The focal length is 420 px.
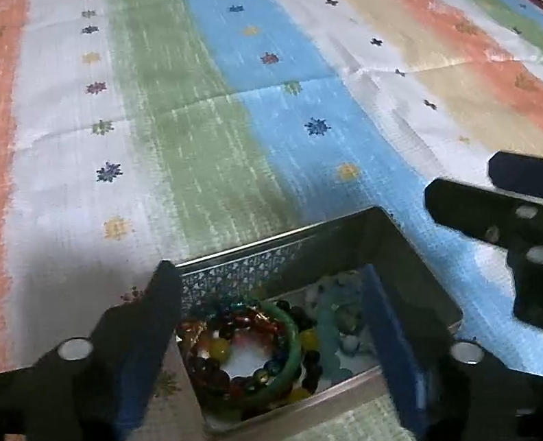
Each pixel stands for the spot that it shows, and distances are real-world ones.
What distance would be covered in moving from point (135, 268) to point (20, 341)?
0.318 feet

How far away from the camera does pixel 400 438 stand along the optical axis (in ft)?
0.74

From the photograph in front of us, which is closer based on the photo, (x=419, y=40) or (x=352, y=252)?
(x=352, y=252)

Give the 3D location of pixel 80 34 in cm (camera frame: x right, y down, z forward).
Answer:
(-23.6, -22.1, 44.1)

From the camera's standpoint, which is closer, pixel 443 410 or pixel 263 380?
pixel 443 410

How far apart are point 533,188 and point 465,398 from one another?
131 millimetres

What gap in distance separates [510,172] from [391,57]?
0.35m

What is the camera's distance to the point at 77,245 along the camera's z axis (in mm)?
283

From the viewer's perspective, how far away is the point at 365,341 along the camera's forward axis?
10.52 inches

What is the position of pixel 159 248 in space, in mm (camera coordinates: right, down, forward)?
(-79, 21, 293)

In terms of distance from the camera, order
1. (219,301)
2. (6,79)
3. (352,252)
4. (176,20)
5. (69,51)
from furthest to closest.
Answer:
1. (176,20)
2. (69,51)
3. (6,79)
4. (352,252)
5. (219,301)

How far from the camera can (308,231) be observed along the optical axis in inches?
9.51

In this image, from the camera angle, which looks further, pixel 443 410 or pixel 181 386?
pixel 181 386

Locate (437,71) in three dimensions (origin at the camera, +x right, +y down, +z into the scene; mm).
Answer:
(206, -179, 467)

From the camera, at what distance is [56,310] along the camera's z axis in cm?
25.1

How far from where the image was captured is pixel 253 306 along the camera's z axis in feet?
0.84

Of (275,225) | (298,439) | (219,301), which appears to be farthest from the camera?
(275,225)

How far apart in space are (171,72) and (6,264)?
0.849 feet

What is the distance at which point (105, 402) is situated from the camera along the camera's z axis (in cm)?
6.8

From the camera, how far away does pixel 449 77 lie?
1.522 feet

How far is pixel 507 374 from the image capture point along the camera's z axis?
0.07 m

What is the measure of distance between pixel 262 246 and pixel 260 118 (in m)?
0.19

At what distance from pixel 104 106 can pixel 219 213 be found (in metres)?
0.17
